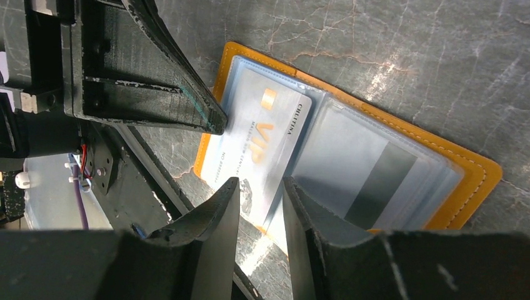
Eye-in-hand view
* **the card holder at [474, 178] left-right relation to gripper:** Right.
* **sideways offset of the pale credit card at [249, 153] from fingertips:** 0.3 inches left.
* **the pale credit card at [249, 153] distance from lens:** 6.6 inches.
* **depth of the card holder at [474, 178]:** 4.2 inches.
